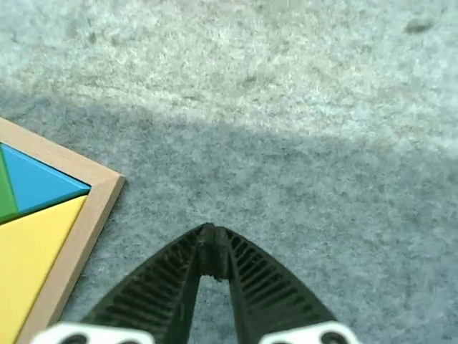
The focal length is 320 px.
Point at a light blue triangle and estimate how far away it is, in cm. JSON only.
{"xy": [40, 186], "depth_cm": 14.8}
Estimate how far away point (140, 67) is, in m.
0.16
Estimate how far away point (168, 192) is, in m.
0.15
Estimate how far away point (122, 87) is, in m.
0.16
